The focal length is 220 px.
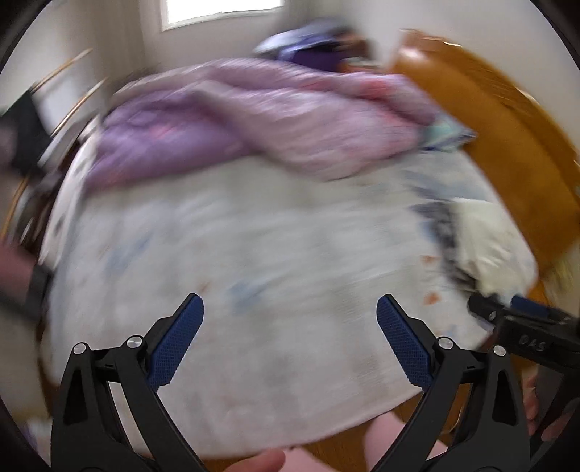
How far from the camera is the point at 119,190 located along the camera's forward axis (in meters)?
0.69

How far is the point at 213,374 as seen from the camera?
0.43 metres

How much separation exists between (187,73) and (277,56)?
1.27m

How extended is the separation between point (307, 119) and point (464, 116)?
3.415ft

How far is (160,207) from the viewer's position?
664 mm

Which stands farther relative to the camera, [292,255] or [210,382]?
[292,255]

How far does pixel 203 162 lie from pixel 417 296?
0.85 m

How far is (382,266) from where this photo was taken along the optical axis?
61.9 centimetres

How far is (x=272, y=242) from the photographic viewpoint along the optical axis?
0.64 meters

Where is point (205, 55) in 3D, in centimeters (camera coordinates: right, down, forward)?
(-108.4, -227.4, 198.5)

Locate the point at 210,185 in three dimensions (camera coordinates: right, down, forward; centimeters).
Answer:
(-28.1, -17.5, 72.7)

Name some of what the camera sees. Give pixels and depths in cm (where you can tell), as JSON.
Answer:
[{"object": "window", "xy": [221, 11]}, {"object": "pale patterned sheet", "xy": [253, 254], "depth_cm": 61.2}]

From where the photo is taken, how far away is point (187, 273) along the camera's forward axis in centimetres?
55.8

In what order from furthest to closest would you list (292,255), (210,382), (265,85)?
(265,85), (292,255), (210,382)

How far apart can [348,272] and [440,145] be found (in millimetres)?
917

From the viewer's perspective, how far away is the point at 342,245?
64.7 cm

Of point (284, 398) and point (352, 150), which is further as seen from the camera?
point (352, 150)

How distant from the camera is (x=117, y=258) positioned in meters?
0.55
